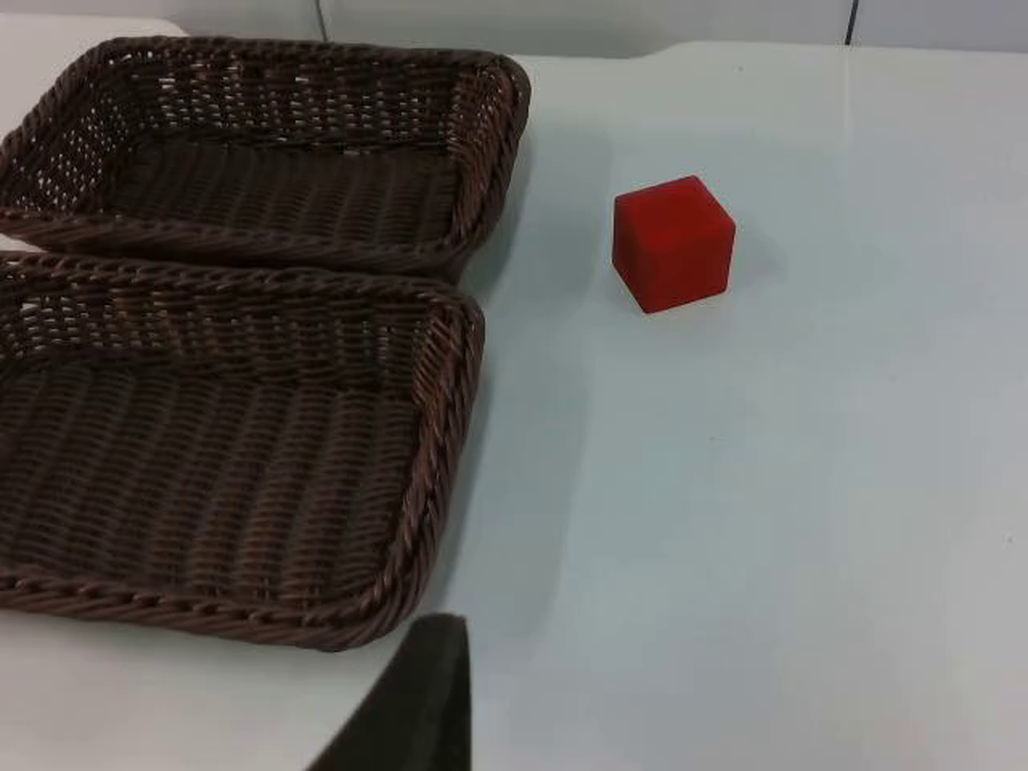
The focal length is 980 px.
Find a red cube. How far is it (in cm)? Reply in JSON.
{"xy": [672, 241], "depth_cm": 51.0}
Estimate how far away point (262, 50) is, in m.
0.613
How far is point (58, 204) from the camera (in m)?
0.578
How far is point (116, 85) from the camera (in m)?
0.630
